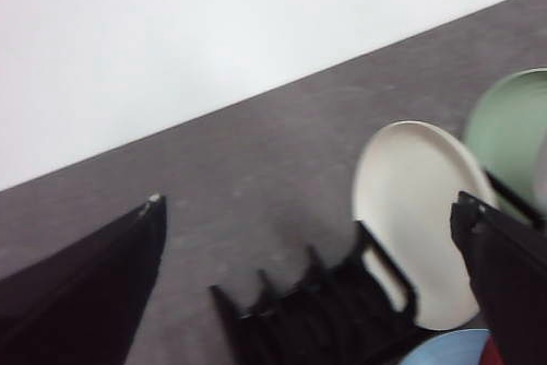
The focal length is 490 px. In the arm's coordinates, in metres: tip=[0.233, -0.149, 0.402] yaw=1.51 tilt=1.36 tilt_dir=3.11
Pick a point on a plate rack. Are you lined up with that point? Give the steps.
Plate rack: at (313, 316)
Spot straight below the gripper: below the image
Offset right in the image ~ -0.049 m
Offset up in the image ~ 0.234 m
Image right, in the arm's axes = (cos(yaw), sin(yaw)) = (cos(1.51), sin(1.51)) = (0.061, 0.998)
Image up, in the arm's axes = (-sin(yaw), cos(yaw)) = (-0.998, 0.061)
Move = offset right * image right + offset up * image up = -0.049 * (0.061, 0.998) + 0.234 * (-0.998, 0.061) = (-0.237, -0.035) m
Goal = tip + move = (0.233, -0.149) + (-0.237, -0.035) = (-0.004, -0.184) m
Length of the move = sqrt((-0.237)**2 + (-0.035)**2) = 0.240 m
Lined up (within 0.02 m)? 0.240 >= 0.02, so no
